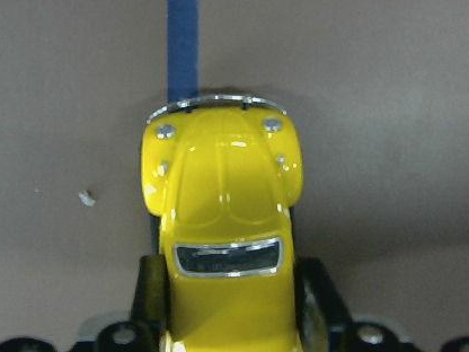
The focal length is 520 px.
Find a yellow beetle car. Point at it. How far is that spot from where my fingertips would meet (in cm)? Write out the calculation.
Where the fingertips would meet: pixel (230, 289), depth ~ 16.0 cm
Yellow beetle car: pixel (221, 155), depth ~ 14.8 cm
Forward = object depth - fingertip depth = 14.8 - 16.0 = -1.2 cm
Right of the fingertips ~ -0.4 cm
Down from the fingertips ~ -4.2 cm
Straight-line distance = sqrt(forward**2 + right**2 + down**2) = sqrt((-1.2)**2 + (-0.4)**2 + (-4.2)**2) = 4.4 cm
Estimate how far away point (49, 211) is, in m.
0.175
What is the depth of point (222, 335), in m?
0.113
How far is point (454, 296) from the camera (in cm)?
18.0
